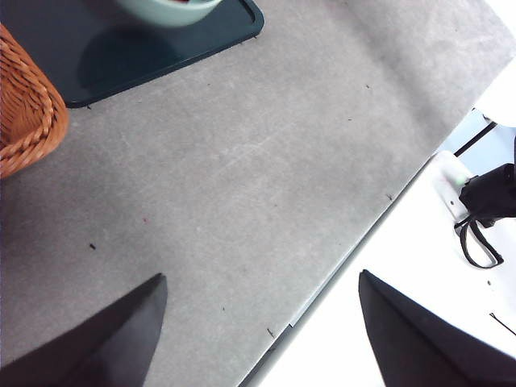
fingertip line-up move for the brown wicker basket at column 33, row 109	0.153 m to the left, 0.038 m up.
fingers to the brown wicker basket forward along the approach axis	0.142 m.
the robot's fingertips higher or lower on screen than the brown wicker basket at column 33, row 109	Lower.
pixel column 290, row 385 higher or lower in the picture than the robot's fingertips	Lower.
